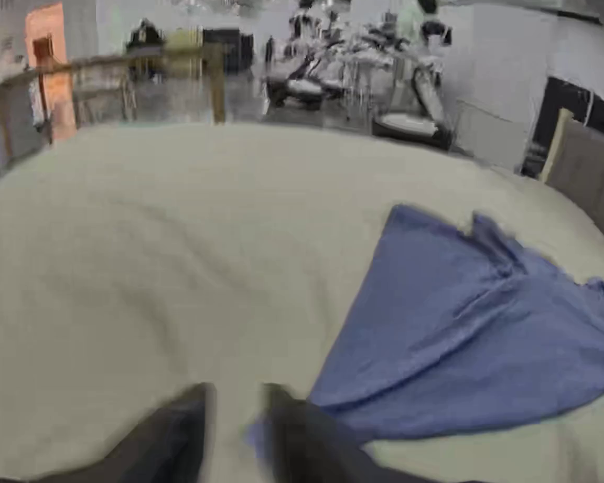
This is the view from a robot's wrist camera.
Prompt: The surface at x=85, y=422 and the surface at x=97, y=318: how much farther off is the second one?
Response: Around 72 mm

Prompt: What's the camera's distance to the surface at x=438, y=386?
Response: Around 231 mm

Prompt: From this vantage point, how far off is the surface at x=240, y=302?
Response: Around 269 mm

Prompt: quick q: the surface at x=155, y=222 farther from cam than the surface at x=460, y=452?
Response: Yes

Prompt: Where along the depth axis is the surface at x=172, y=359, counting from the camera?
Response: Around 203 mm

